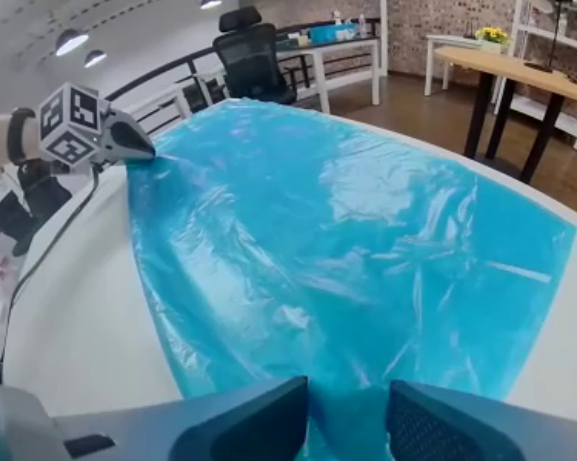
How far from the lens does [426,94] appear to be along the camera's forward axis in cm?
244.3

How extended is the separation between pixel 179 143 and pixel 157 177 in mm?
70

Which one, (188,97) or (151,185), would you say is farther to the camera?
(188,97)

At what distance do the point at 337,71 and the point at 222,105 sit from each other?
12.184ft

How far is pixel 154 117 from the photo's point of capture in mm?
2502

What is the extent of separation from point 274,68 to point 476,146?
168.7 cm

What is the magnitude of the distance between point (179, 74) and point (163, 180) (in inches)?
115.22

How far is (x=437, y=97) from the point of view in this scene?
2.355m

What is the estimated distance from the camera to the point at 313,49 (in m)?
1.821

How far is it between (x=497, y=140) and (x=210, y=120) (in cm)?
184.5

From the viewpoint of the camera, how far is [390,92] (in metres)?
2.691

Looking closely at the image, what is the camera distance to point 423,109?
2.134 metres

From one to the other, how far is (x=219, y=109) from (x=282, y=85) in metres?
1.820

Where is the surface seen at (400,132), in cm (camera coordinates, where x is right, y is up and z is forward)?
(94.6, 90.3, 184.6)

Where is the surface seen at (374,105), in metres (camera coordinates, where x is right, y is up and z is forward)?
(0.919, 1.490, 2.444)

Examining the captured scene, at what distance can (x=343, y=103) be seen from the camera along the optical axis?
2651mm

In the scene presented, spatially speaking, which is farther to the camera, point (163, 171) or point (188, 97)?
point (188, 97)

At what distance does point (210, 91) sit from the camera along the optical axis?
261.6 cm

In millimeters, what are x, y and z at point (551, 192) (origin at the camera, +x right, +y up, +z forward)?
(1746, 347, 953)

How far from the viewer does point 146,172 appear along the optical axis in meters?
0.387
